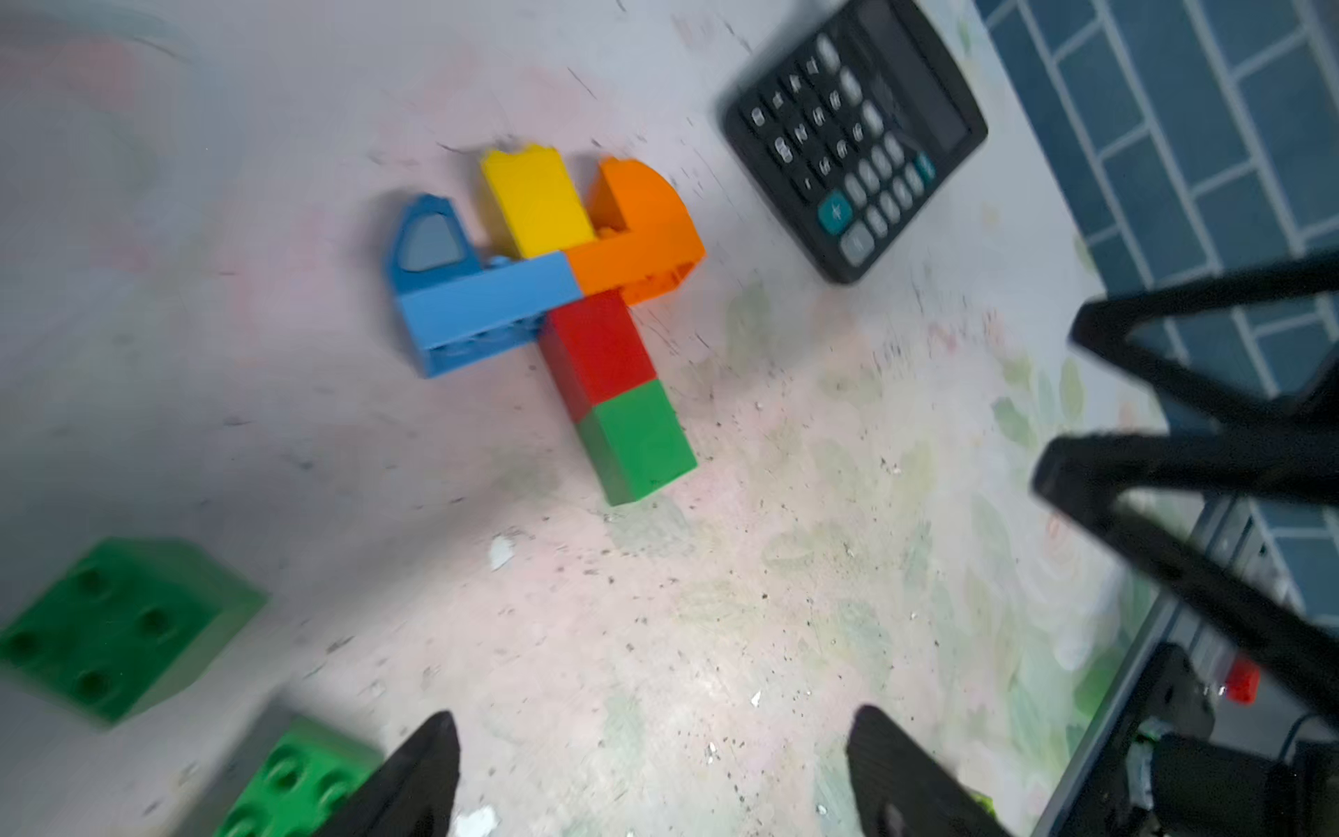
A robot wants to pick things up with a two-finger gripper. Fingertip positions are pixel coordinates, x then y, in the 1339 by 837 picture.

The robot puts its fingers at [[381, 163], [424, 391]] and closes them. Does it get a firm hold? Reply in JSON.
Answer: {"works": false, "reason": "off_balance"}

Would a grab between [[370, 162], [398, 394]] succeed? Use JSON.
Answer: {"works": false, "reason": "off_balance"}

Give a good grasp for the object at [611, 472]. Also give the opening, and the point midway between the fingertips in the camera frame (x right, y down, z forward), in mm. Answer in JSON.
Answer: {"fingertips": [[521, 442], [672, 354]], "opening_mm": 80, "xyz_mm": [-23, -22, 205]}

